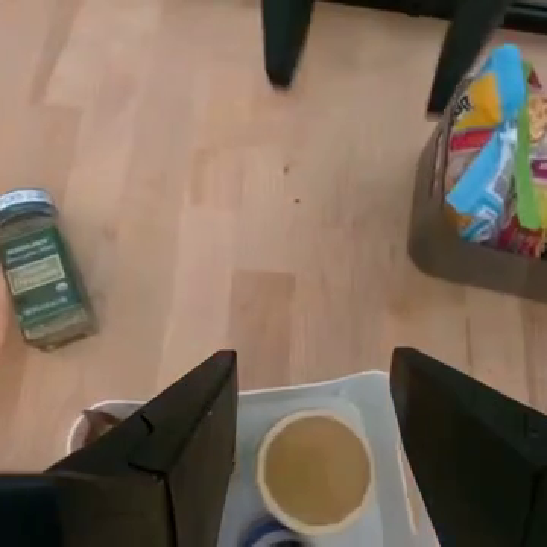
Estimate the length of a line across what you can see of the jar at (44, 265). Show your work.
Real size ≈ 4.3 cm
Edges: (6, 279), (70, 256)
Size in pixels = √((70 − 6)² + (279 − 256)²) = 68 px
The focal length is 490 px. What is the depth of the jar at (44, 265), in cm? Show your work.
Distance from the camera = focal length × real size ÷ size in pixels = 490 × 4.3 ÷ 68 = 31.0 cm
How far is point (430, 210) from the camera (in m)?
0.352
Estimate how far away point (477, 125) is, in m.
0.319
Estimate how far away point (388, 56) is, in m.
0.460
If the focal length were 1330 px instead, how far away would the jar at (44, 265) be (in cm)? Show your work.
Distance from the camera = focal length × real size ÷ size in pixels = 1330 × 4.3 ÷ 68 = 84.1 cm
